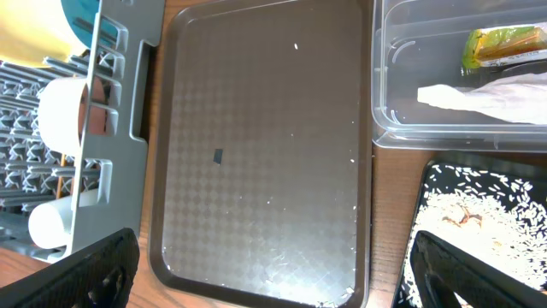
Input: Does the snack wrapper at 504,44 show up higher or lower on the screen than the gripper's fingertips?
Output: Higher
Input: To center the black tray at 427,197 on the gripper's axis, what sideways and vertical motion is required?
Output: Right 16.2 centimetres; down 9.0 centimetres
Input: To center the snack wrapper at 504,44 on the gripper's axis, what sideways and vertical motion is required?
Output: Right 21.4 centimetres; up 5.6 centimetres
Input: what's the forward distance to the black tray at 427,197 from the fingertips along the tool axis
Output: Approx. 17.2 centimetres
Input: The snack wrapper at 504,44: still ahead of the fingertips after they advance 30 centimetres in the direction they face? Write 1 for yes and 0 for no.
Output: 0
